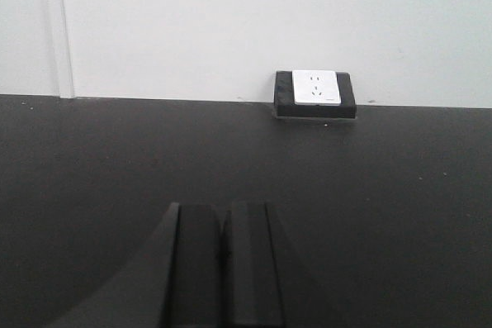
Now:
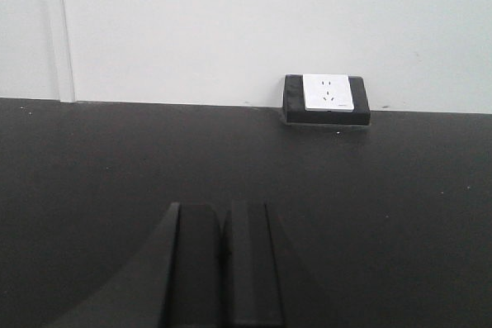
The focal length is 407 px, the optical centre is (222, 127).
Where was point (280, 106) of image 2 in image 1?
[271, 101]
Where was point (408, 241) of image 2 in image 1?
[386, 222]
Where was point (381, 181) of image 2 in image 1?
[364, 169]
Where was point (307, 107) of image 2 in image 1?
[297, 102]
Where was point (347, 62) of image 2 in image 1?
[334, 58]
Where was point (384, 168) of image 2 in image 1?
[367, 157]
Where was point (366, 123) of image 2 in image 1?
[353, 116]
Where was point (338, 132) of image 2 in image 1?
[326, 125]
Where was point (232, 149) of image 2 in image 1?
[225, 142]
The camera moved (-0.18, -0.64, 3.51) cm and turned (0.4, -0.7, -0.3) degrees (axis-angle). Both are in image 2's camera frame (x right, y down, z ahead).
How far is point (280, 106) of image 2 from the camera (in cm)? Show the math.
Same point in image 1: (271, 101)
Lens distortion: small
Corrected for the turn = (271, 101) rotated by (-0.4, 0.7, 0.3) degrees = (276, 104)
Disparity in x = 276 − 280 = -4 px, too small to triangulate
Estimated depth ≈ 82.1 cm
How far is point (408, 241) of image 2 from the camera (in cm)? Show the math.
Same point in image 1: (386, 222)
Lens distortion: small
Corrected for the turn = (386, 222) rotated by (-0.4, 0.7, 0.3) degrees = (392, 226)
Disparity in x = 392 − 408 = -16 px
Pixels from centre = 392 − 222 = 170 px
Depth = (focal length × move right − pixels from centre × move ahead) ÷ disparity = (407 × (-0.18) − 170 × 3.51) ÷ (-16) = (-73.26 − 596.7) ÷ (-16) = -669.96 ÷ (-16) = 41.9 cm
